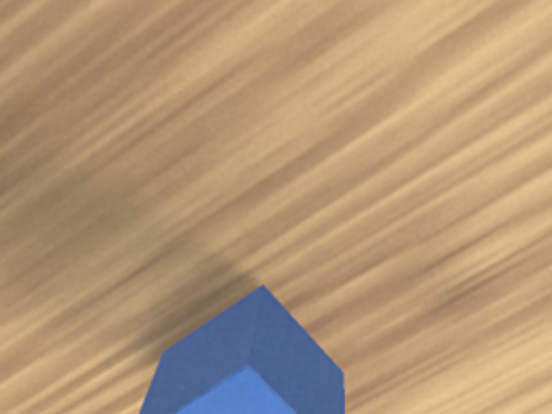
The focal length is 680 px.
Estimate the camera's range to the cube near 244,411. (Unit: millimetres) Close to 127 mm.
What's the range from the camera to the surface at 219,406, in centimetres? 12.7 cm.
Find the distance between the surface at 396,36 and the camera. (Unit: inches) Its depth is about 5.0 in.
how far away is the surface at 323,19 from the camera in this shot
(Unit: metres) The depth is 0.127 m.
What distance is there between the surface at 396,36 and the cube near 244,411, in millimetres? The distance is about 76 mm.
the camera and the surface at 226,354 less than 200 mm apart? Yes
